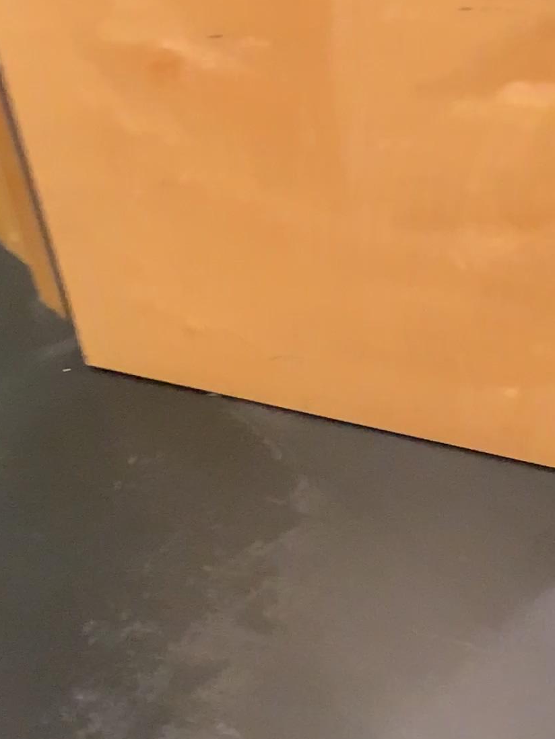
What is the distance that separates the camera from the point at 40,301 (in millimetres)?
1937

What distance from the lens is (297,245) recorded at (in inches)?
58.4

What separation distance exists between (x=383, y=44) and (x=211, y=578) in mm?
778

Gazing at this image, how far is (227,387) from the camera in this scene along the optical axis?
1759mm

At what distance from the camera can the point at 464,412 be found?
162 centimetres

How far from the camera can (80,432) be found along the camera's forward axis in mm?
1751

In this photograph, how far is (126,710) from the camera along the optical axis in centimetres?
141

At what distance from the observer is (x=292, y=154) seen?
1.37 m

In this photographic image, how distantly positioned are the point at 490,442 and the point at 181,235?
56 cm

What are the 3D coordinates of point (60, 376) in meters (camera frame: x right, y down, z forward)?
(-0.38, 0.01, 1.85)

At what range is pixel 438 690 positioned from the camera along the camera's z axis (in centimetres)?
141

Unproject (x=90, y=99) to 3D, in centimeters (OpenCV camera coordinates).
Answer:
(-25, -36, 141)

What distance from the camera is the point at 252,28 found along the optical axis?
1.25 metres

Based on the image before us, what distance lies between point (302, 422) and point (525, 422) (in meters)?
0.35

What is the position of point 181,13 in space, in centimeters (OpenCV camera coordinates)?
(-11, -43, 126)
